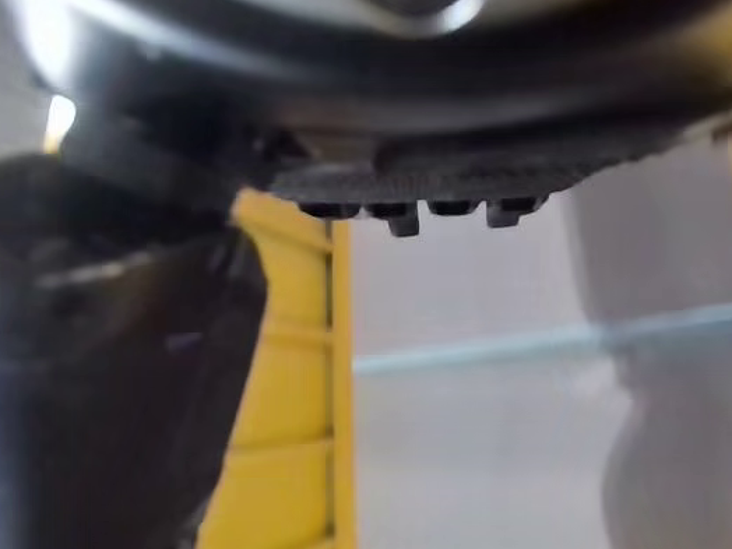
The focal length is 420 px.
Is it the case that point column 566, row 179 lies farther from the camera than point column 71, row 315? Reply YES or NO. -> YES
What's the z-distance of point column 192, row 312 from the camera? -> approx. 49 millimetres
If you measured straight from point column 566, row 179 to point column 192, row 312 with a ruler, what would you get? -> approx. 63 millimetres
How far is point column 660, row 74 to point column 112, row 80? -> approx. 57 millimetres
